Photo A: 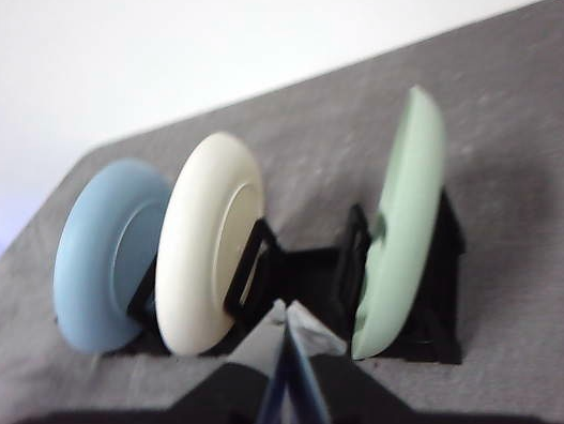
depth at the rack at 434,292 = 32.2 centimetres.
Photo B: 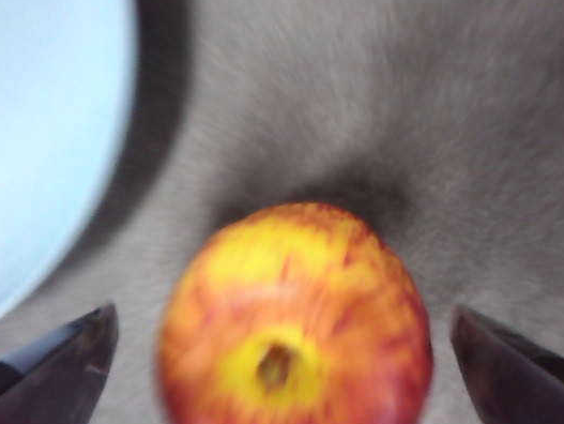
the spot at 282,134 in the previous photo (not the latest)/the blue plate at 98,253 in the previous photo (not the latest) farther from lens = The spot at 282,134 in the previous photo (not the latest).
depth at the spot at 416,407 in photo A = 35.8 centimetres.
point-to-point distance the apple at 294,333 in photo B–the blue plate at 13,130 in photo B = 13.0 centimetres.
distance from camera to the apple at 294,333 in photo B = 10.5 centimetres.
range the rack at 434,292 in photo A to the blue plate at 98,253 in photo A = 28.3 centimetres.
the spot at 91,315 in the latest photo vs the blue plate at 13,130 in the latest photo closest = The spot at 91,315 in the latest photo.
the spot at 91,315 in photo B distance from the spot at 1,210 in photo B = 7.9 centimetres.
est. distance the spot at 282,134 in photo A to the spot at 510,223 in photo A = 38.6 centimetres.
